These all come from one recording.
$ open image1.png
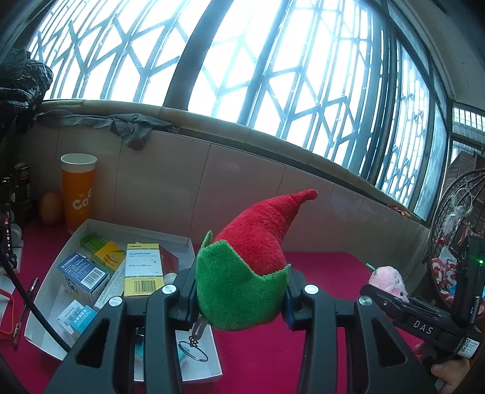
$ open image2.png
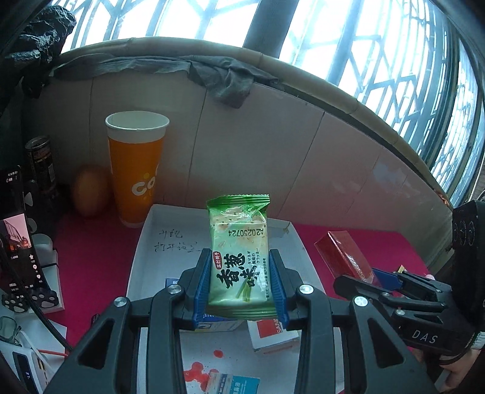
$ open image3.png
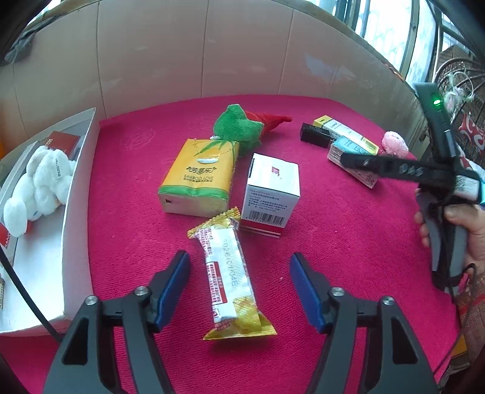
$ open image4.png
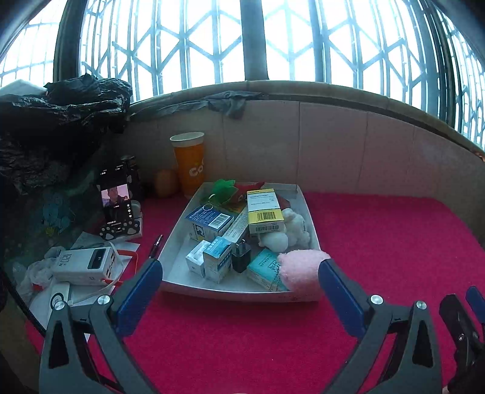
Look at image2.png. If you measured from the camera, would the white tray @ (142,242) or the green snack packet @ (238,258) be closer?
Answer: green snack packet
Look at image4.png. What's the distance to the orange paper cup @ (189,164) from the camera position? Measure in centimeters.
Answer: 43.3
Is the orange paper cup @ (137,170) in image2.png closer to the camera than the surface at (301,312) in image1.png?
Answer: nope
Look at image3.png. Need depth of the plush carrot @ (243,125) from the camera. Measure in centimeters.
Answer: 17.0
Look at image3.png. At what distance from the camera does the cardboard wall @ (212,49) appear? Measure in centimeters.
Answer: 25.8
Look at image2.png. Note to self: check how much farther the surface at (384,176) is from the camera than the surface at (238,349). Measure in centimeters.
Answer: 20.5
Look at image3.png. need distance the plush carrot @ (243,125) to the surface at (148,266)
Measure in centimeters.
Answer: 14.9
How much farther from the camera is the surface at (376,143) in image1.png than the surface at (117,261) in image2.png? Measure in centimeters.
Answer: 49.3
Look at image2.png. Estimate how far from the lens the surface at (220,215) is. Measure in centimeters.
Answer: 13.5
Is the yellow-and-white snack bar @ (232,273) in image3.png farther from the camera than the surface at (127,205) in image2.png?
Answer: nope
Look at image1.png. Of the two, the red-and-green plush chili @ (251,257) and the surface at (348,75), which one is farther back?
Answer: surface at (348,75)
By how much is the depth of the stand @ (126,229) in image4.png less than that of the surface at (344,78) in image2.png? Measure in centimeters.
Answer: 6.7
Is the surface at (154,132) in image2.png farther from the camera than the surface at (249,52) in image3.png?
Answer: nope
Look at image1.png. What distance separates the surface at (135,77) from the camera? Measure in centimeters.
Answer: 43.5
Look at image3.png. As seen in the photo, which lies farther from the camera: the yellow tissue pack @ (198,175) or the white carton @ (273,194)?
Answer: yellow tissue pack
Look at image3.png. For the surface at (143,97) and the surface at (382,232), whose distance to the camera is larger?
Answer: surface at (143,97)
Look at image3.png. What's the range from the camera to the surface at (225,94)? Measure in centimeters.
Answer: 35.0
